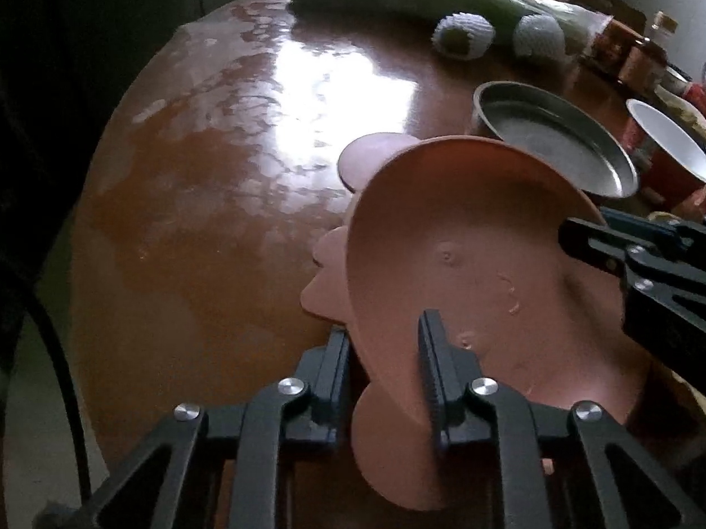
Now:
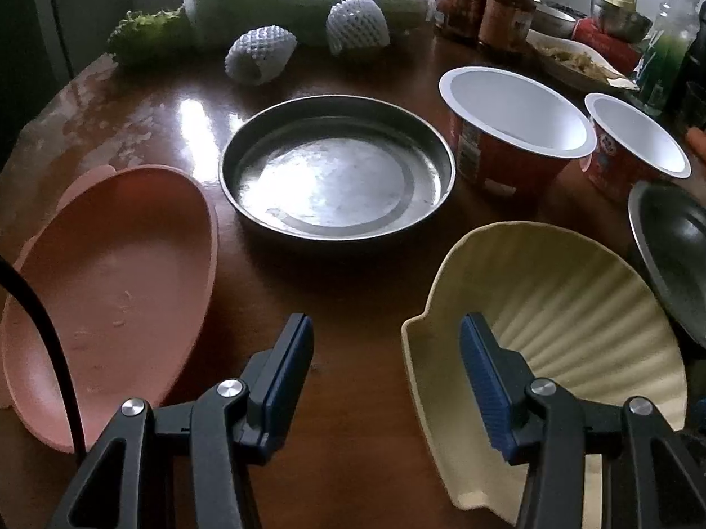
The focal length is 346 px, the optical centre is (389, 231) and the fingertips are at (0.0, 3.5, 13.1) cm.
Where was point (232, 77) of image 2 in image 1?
[435, 46]
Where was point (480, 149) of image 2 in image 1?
[652, 162]
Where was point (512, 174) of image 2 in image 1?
[666, 186]
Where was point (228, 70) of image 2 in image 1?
[435, 39]
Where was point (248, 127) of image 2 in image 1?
[483, 93]
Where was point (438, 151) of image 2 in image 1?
[615, 158]
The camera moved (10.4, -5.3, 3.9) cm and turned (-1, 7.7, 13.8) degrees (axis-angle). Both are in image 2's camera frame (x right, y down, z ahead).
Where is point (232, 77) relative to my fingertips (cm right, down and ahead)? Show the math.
Same point in image 1: (435, 46)
Lens distortion: too large to triangulate
Depth by eye: about 27.2 cm
Right of the camera: about -14.4 cm
Down from the camera: about -14.1 cm
From the fingertips = (right, down, depth) - fingertips = (-14.4, -14.1, 27.2) - (0.0, 3.5, 13.1) = (-14.4, -17.6, 14.1) cm
If I closed now, would that point be between the fingertips? no
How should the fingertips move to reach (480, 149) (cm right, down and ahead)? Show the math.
Same point in image 1: (652, 162)
Lens distortion: too large to triangulate
Depth by eye: about 19.3 cm
Right of the camera: about 5.3 cm
Down from the camera: about -4.8 cm
From the fingertips = (right, down, depth) - fingertips = (5.3, -4.8, 19.3) - (0.0, 3.5, 13.1) = (5.3, -8.3, 6.2) cm
If I closed now, would that point be between the fingertips? no
